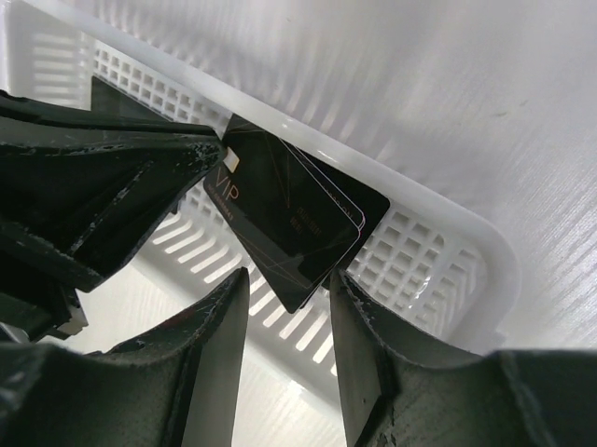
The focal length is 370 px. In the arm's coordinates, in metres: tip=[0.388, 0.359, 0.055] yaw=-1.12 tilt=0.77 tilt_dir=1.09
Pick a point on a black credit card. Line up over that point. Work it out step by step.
Black credit card: pixel (283, 200)
Where the gripper would land: (295, 271)
Gap right in the picture ≈ -0.010 m
Gap up in the picture ≈ 0.028 m
Picture right, in the arm's axes = (cos(yaw), sin(yaw)) = (cos(-1.12), sin(-1.12)) = (0.436, -0.900)
Picture up, in the arm's axes = (-sin(yaw), cos(yaw)) = (0.900, 0.436)
Move = gap right · picture right + gap up · picture up = -0.010 · (0.436, -0.900) + 0.028 · (0.900, 0.436) = (0.021, 0.021) m
Target = tip + move = (0.388, 0.359) + (0.021, 0.021) = (0.409, 0.380) m
Distance to move = √(0.021² + 0.021²) = 0.030 m
Lined up before moving (within 0.02 m)? 0.030 ≥ 0.02, so no
